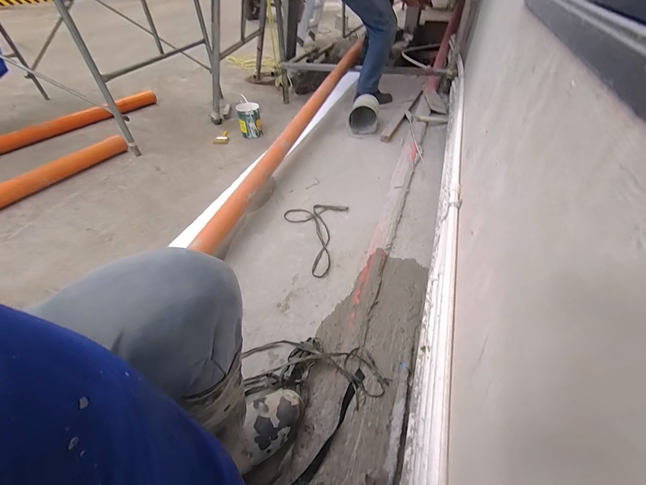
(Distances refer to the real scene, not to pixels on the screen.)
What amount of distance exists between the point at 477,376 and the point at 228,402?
39.7 cm

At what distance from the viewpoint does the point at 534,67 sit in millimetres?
426

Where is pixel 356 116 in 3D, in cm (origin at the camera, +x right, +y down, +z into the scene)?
(20.1, -76.6, 174.9)

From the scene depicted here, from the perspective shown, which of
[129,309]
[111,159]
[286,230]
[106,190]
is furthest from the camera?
[111,159]

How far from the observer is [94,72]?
6.340 feet

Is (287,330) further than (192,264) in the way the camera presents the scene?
Yes

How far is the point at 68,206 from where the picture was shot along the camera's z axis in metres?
1.64

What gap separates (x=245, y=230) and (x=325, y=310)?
49.8 cm

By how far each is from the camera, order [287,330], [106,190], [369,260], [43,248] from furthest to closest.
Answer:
1. [106,190]
2. [43,248]
3. [369,260]
4. [287,330]

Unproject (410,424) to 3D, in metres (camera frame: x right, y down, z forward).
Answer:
(0.189, 0.391, 0.621)

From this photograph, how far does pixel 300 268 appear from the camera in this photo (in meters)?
1.04

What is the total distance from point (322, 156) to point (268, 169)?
0.43 metres

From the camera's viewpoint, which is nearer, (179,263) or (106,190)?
(179,263)

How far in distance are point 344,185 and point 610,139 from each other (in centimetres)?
121.1

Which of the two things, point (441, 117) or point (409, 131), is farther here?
point (441, 117)

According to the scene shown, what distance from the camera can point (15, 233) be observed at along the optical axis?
147.2 cm

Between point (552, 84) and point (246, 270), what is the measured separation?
3.043 feet

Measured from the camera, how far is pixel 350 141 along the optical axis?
174.8cm

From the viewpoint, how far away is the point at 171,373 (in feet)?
1.16

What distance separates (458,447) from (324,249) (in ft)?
2.50

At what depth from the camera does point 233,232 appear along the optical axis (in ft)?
3.78

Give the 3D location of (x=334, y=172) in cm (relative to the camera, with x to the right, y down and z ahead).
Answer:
(6.1, -36.6, 150.3)

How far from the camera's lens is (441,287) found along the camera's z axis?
0.67 m
